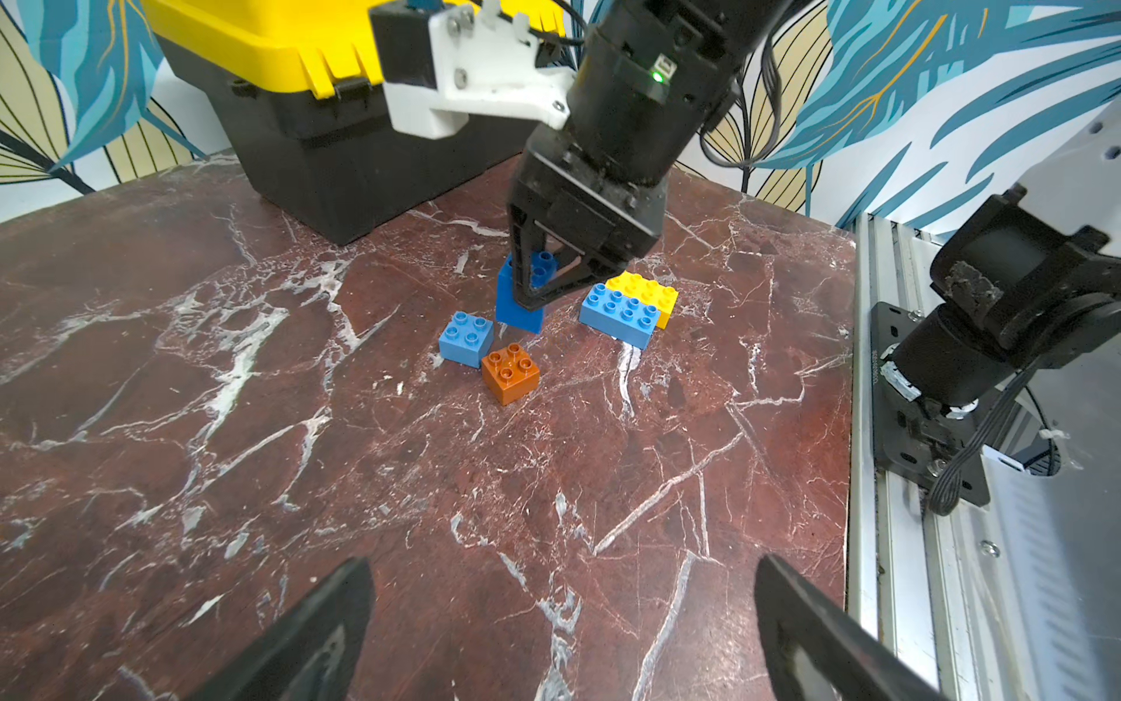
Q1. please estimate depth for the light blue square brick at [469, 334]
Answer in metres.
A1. 0.299 m

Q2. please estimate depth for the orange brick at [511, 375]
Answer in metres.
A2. 0.278 m

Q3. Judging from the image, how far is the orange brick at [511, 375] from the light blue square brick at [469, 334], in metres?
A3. 0.049 m

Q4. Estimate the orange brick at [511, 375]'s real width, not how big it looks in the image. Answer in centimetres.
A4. 3.6 cm

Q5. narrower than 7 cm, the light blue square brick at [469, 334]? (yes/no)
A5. Yes

